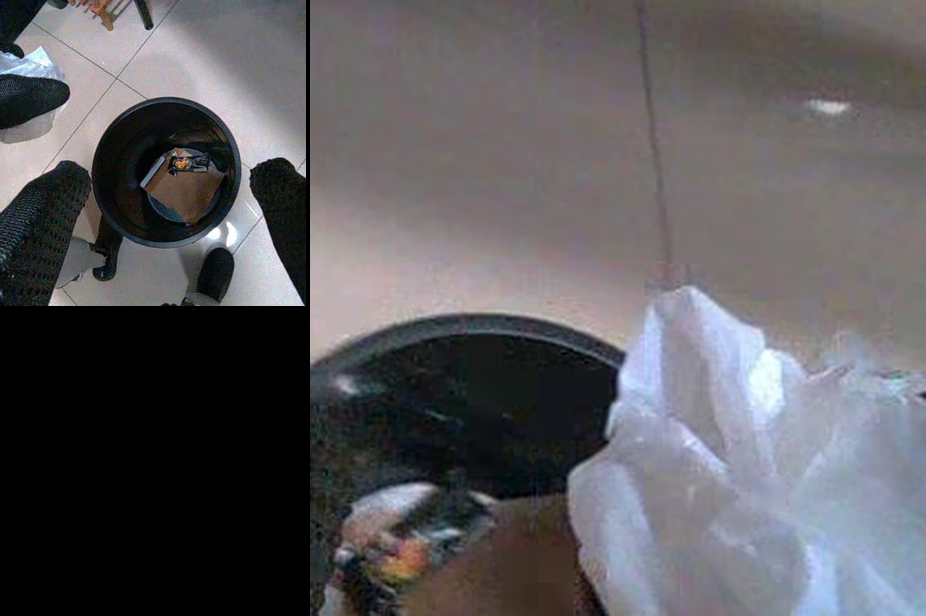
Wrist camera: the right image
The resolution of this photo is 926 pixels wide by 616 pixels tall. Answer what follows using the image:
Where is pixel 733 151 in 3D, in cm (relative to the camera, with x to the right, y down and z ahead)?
(9.9, -13.3, 79.5)

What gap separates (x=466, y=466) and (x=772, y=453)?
484 mm

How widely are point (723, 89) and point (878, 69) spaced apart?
16.0 centimetres

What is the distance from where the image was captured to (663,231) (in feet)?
2.439

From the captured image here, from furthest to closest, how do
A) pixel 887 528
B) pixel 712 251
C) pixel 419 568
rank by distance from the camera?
1. pixel 712 251
2. pixel 419 568
3. pixel 887 528

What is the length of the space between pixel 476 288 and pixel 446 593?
22.6 cm

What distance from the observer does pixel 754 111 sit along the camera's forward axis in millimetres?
815

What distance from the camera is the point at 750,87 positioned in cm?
82.1

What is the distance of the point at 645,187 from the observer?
75.4cm

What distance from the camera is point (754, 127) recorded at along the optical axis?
31.87 inches

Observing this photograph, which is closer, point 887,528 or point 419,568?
point 887,528

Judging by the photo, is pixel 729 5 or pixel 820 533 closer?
pixel 820 533

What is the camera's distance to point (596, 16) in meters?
0.802

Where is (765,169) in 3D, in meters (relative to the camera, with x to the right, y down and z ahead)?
(0.127, -0.118, 0.799)

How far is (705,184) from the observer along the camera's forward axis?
77.4 cm

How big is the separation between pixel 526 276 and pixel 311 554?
1.990 feet

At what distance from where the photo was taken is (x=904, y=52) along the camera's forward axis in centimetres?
88.1

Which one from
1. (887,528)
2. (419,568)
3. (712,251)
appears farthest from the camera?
(712,251)

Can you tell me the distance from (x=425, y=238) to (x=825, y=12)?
1.481 feet

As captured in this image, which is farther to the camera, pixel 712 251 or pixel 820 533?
pixel 712 251

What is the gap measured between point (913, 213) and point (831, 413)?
0.788m

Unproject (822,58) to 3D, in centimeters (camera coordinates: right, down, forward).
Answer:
(18.6, -22.7, 85.3)

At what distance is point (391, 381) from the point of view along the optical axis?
0.421 meters
